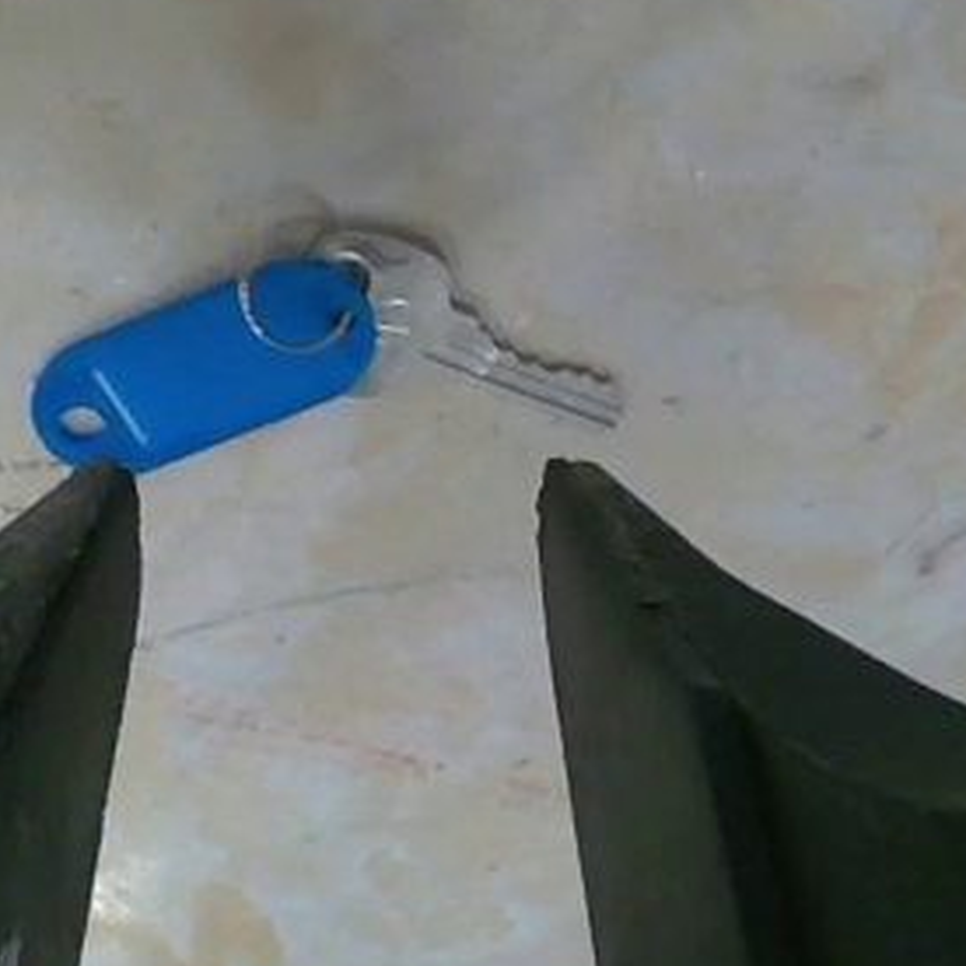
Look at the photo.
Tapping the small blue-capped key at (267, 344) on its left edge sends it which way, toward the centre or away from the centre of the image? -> toward the centre
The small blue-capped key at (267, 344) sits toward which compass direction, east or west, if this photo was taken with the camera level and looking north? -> west
